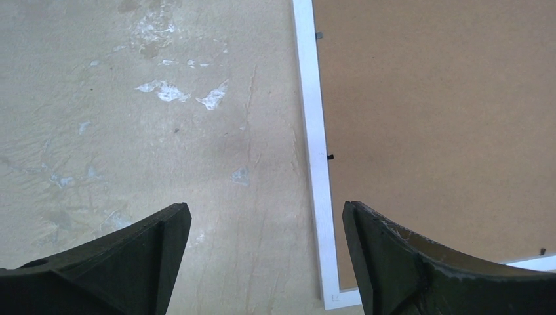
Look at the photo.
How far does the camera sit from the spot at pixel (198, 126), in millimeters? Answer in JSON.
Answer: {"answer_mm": 236}
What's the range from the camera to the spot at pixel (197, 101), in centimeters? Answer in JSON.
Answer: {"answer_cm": 23.3}
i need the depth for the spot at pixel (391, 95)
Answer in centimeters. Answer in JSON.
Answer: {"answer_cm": 24.1}
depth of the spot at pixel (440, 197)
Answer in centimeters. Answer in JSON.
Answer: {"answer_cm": 25.7}
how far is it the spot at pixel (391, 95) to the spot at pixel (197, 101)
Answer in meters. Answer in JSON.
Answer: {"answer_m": 0.164}
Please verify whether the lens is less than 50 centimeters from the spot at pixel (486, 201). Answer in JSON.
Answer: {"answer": true}
